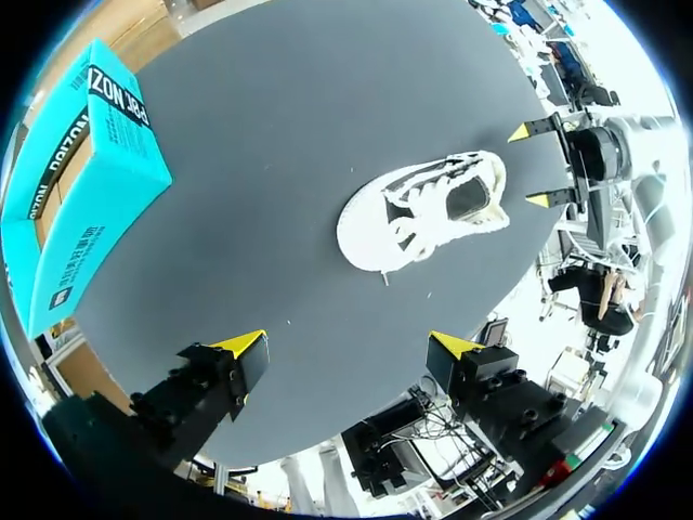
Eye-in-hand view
How far away does the spot at 386,306 sit from the point where this was shot in millimeters? Roughly is fine. Return JSON.
Answer:
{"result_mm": 295}
How far away does the spot at 352,161 sit from the point where this was shot in millimeters? Roughly is fine. Return JSON.
Answer:
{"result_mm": 258}
How far away does the spot at 391,440 sit from the point where this was shot in millimeters? Roughly is fine. Return JSON.
Answer:
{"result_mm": 908}
